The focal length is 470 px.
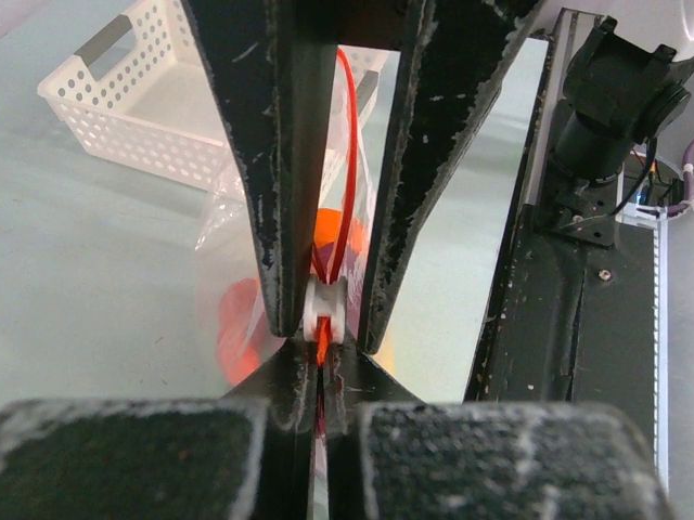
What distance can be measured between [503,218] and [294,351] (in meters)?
0.389

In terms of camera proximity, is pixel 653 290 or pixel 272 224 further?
pixel 653 290

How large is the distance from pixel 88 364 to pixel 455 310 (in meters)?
0.304

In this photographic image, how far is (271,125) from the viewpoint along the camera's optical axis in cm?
7.9

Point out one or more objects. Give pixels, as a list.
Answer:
- orange-red zipper [352,142]

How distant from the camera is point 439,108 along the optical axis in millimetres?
73

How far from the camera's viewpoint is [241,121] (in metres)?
0.079

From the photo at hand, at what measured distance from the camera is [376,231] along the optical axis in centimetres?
8.8

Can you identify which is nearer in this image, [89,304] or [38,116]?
[89,304]

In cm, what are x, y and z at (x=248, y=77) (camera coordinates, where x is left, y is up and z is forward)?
(1.6, 2.9, 7.4)

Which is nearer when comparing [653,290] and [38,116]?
[653,290]

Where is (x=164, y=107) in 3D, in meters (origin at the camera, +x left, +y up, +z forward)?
(0.213, 0.177, 0.534)

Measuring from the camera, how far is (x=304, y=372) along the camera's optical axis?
0.094 metres

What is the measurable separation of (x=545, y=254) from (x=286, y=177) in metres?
0.391

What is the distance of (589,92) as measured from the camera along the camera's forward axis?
39.1 cm

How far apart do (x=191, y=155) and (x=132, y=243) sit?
100 mm

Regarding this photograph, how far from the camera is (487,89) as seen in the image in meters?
0.071

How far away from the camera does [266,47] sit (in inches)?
2.80
